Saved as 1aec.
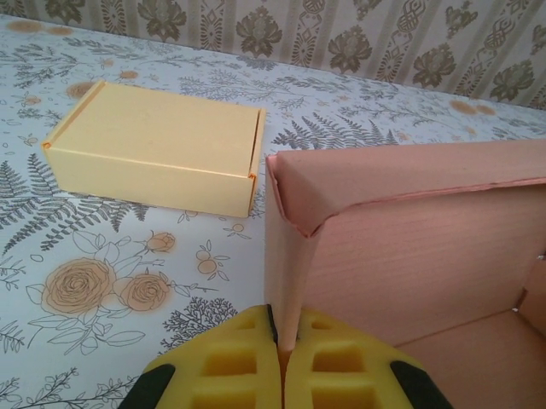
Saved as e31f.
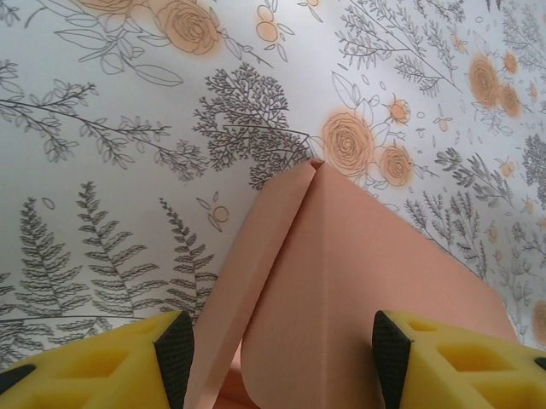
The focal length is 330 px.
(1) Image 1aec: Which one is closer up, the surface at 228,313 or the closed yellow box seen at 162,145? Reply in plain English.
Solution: Pretty sure it's the surface at 228,313.
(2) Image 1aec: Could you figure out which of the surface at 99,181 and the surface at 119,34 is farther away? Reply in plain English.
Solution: The surface at 119,34 is the more distant one.
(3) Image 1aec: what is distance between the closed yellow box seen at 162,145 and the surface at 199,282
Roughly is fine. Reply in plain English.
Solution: Straight line: 4 inches.
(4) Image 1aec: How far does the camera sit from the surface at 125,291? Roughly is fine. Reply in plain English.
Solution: The surface at 125,291 sits about 8 inches away.
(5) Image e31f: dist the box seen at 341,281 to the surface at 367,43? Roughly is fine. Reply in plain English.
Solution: Roughly 7 inches.
